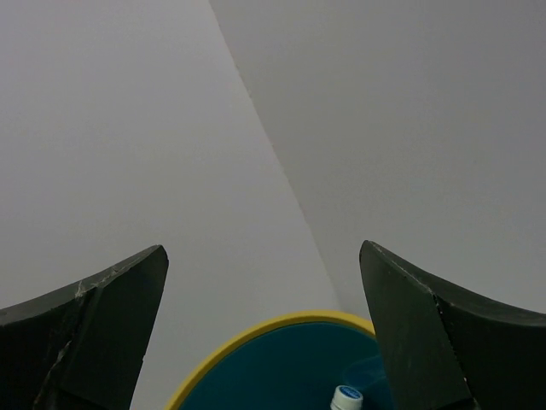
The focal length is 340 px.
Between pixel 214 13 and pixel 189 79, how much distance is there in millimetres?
122

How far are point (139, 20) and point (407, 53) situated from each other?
1.222ft

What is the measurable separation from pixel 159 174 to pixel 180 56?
0.603ft

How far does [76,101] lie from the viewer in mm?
443

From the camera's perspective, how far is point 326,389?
0.39 m

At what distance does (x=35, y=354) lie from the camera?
2.69 inches

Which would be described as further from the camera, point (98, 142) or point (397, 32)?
point (98, 142)

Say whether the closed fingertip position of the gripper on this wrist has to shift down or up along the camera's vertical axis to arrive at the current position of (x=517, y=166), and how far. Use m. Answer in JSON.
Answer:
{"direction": "up", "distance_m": 0.060}

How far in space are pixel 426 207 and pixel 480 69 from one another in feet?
0.60

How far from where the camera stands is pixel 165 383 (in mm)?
536

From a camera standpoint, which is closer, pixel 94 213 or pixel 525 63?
pixel 525 63

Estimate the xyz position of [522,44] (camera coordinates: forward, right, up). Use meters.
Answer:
(0.284, 0.211, 0.138)

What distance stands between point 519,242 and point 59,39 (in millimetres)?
607

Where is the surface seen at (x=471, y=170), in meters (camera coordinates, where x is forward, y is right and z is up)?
(0.370, 0.217, 0.041)

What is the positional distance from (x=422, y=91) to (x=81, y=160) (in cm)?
43.6

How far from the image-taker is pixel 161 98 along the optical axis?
1.646ft

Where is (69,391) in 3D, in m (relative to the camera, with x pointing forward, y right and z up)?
(0.079, -0.049, -0.044)

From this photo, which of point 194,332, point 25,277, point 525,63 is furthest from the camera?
point 194,332

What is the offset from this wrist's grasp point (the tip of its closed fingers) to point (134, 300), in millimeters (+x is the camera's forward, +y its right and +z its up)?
(-35, -43, -12)

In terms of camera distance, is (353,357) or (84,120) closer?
(353,357)

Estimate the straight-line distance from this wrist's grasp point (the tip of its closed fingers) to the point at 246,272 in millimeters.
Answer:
467

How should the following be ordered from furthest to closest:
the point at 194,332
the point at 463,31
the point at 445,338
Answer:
the point at 194,332, the point at 463,31, the point at 445,338

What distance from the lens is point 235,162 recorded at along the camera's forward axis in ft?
1.89

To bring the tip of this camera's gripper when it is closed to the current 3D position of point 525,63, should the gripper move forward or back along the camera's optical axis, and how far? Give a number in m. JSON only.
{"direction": "forward", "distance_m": 0.138}

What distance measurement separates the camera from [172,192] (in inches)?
20.51

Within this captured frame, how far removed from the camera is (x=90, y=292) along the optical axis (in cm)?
9.1

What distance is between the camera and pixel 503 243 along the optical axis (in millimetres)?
382
